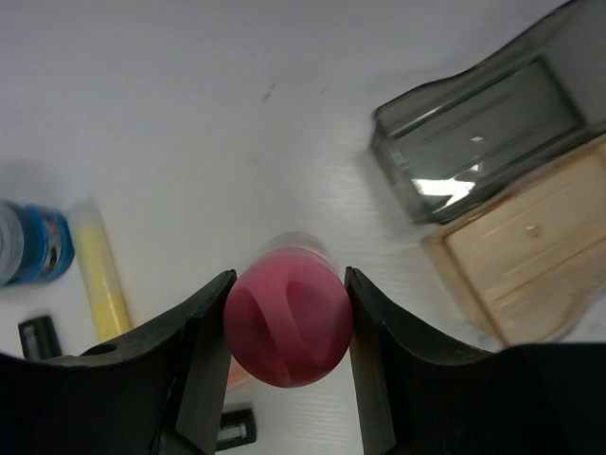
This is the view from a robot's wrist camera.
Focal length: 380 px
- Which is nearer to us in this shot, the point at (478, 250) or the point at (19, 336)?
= point at (478, 250)
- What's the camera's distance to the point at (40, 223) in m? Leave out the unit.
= 0.263
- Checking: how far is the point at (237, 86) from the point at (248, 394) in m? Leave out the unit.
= 0.235
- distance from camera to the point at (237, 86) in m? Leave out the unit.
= 0.290
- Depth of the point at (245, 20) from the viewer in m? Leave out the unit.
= 0.293
